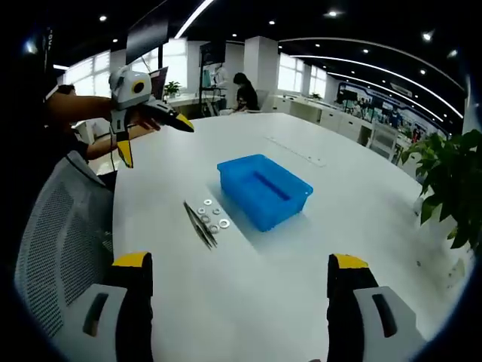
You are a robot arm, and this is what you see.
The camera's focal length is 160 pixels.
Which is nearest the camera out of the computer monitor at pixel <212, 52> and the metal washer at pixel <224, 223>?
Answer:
Of the computer monitor at pixel <212, 52> and the metal washer at pixel <224, 223>, the camera is closer to the metal washer.
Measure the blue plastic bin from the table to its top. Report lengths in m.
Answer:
In this pose, the height of the blue plastic bin is 0.053m.
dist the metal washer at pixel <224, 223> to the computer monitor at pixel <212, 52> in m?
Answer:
The estimated distance from the computer monitor at pixel <212, 52> to the metal washer at pixel <224, 223> is 2.113m.
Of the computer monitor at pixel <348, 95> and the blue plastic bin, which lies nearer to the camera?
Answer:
The nearer to the camera, of the computer monitor at pixel <348, 95> and the blue plastic bin, is the blue plastic bin.
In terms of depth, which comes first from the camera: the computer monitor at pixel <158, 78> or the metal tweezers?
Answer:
The nearer to the camera, of the computer monitor at pixel <158, 78> and the metal tweezers, is the metal tweezers.
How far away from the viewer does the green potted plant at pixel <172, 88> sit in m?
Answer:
The range from the camera to the green potted plant at pixel <172, 88> is 2.513m.
